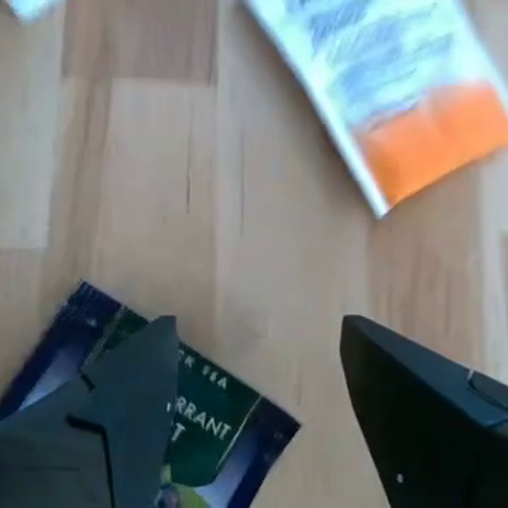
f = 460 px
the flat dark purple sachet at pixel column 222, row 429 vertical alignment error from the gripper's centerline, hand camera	2.5 centimetres down
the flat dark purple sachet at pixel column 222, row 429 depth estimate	11.5 centimetres
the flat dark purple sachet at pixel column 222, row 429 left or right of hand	left
